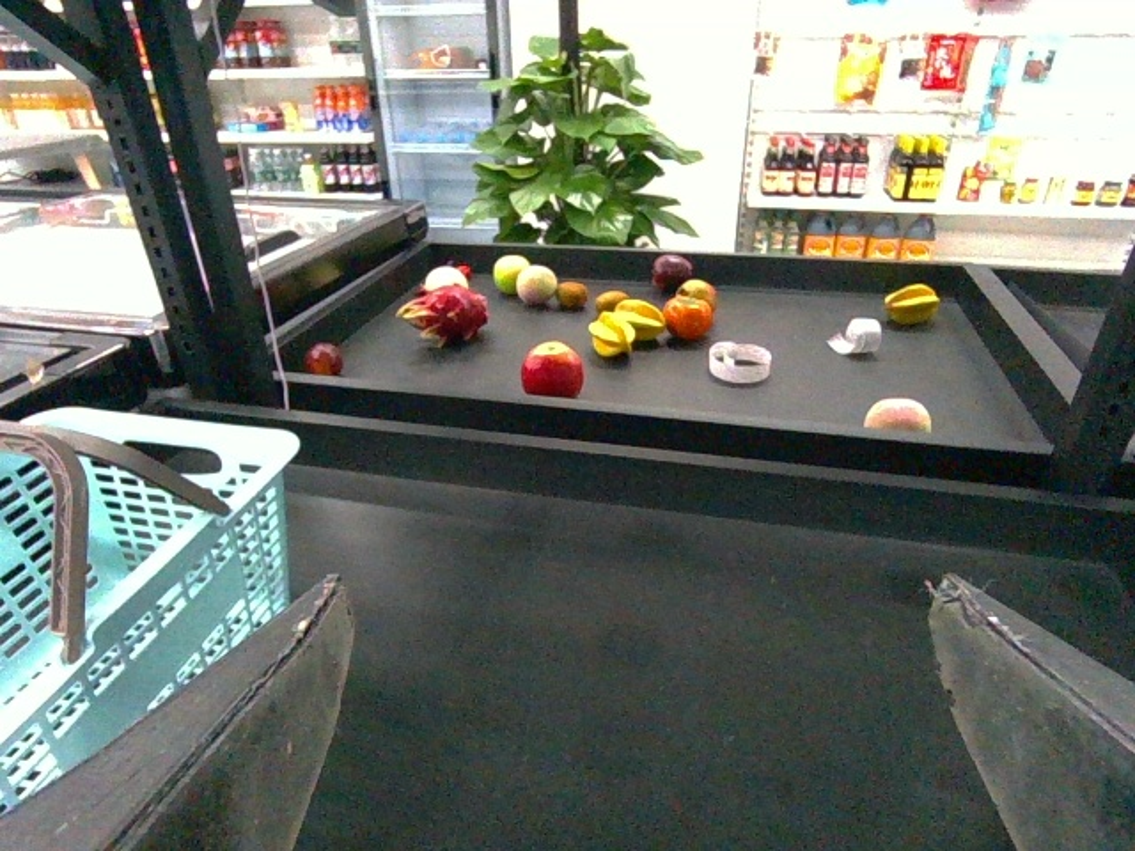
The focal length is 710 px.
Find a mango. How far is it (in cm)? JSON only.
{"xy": [912, 305], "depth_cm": 129.8}
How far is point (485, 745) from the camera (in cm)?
57.1
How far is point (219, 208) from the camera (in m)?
0.890
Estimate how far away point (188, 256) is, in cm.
91.1
